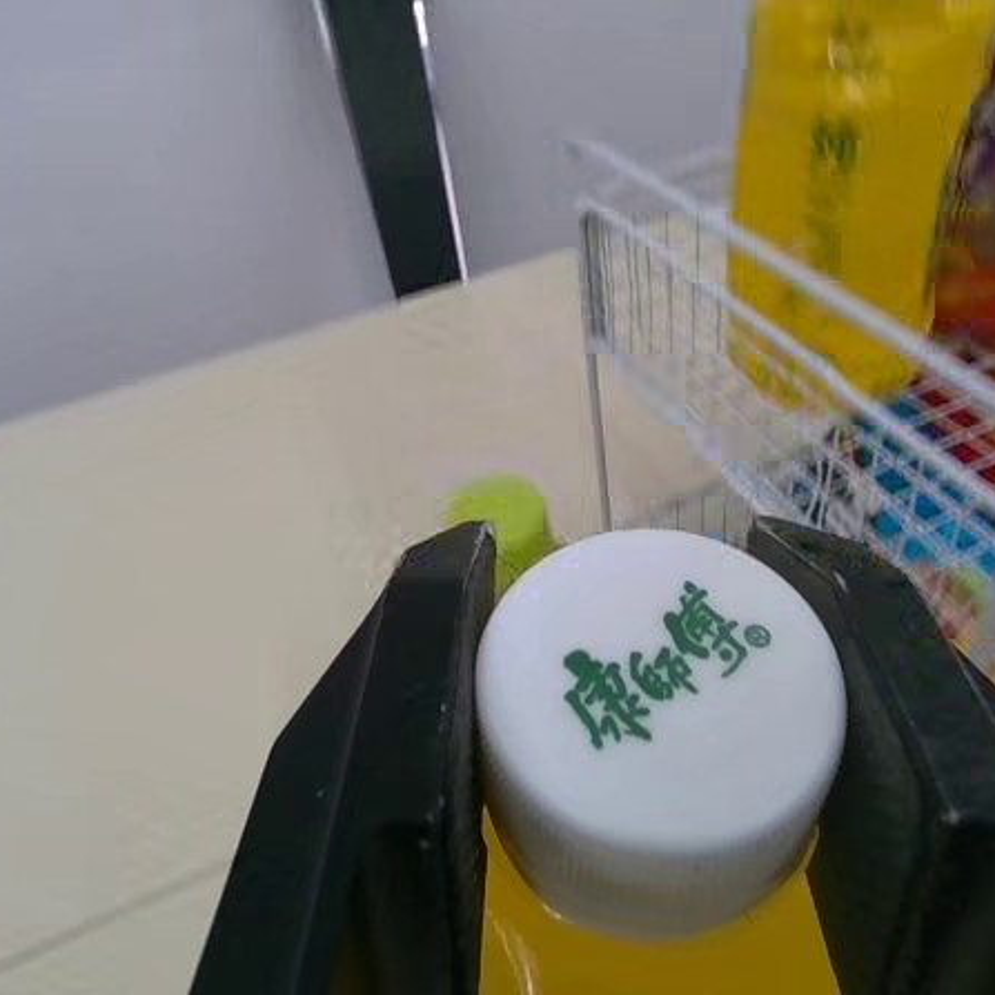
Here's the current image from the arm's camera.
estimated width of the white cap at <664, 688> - 29 millimetres.
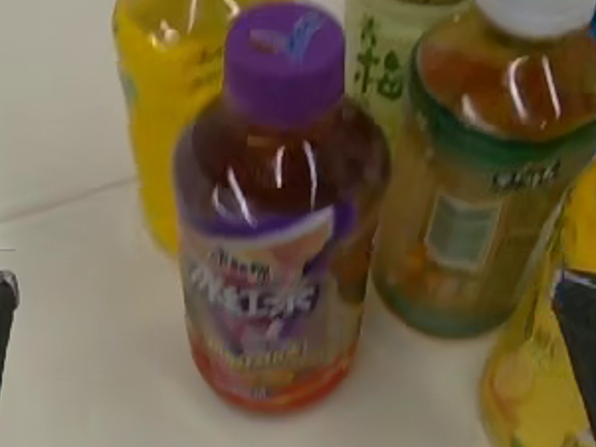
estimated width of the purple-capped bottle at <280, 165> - 56 millimetres.
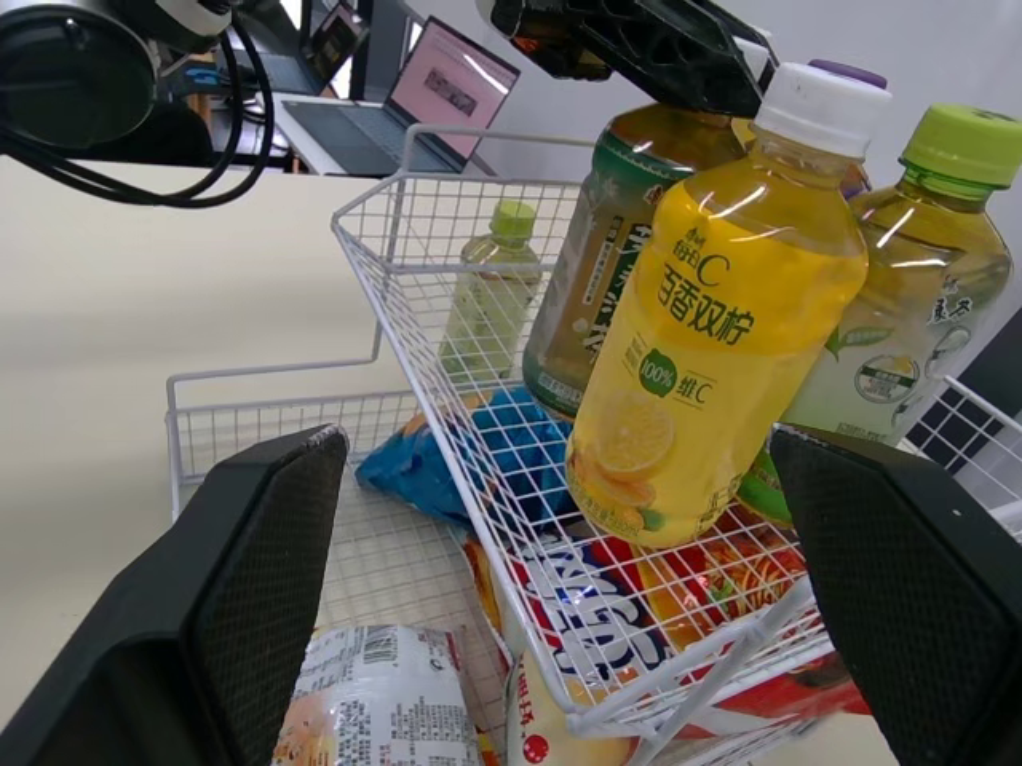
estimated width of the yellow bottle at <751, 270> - 61 millimetres.
